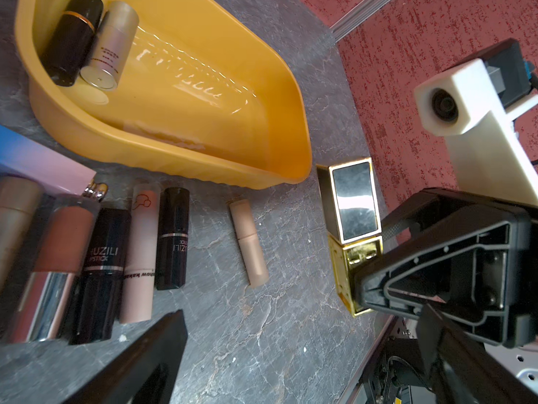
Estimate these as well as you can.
In image terms, is the storage box located at (167, 148) left of the end effector? Return a boolean.
True

What's the left-right separation from the fingertips to the gold square lipstick located at (356, 213) in cm? Round it. Write numbers in words.
Right three centimetres

How far away does the gold square lipstick located at (356, 213) sit from the point where this was shot in cm? Round it. Write numbers in words.
Twelve centimetres

What distance along the pointing axis separates the jaws from the storage box located at (167, 148) in cm? Round it. Write numbers in words.
Nine centimetres

